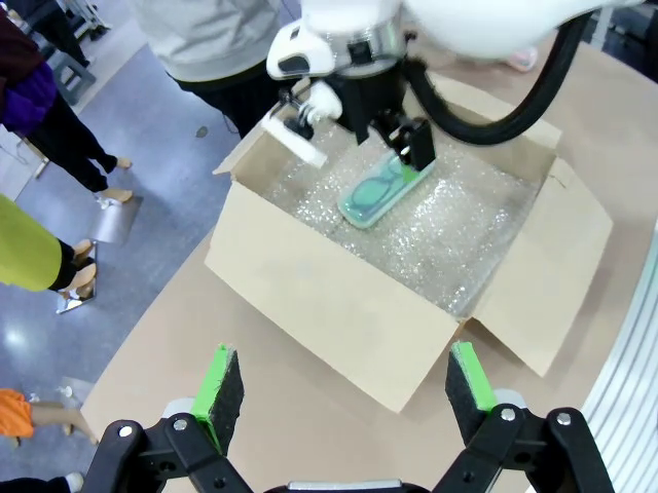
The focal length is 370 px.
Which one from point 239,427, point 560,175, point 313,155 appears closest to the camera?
point 313,155

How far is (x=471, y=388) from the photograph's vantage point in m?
0.106

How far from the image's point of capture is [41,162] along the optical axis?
2323mm

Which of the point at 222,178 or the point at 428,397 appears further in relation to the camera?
the point at 222,178

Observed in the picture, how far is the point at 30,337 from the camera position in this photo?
5.538 feet

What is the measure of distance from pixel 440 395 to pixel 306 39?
416mm

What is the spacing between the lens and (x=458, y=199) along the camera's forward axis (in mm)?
508

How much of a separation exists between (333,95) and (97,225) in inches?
78.48

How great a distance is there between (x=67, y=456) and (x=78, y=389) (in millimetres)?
415

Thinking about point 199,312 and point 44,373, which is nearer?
point 199,312

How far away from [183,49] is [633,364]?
3.658 feet

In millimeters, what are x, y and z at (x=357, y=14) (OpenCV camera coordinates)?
(22, -183, 246)

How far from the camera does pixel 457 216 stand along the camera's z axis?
0.499 meters

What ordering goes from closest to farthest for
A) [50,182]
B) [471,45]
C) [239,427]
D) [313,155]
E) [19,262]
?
[471,45], [313,155], [239,427], [19,262], [50,182]

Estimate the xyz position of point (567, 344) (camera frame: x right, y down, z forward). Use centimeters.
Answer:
(30.9, 12.0, 40.5)

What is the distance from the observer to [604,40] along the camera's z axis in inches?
46.89

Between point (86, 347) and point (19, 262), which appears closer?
point (19, 262)

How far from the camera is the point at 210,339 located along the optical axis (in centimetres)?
50.8

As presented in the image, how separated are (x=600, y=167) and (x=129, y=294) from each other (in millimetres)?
1835

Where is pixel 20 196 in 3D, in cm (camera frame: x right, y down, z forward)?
(-247.2, -44.4, 222.9)

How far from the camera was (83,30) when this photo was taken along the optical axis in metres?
2.547

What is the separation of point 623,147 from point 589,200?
230mm

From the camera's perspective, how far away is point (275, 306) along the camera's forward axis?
0.455 m
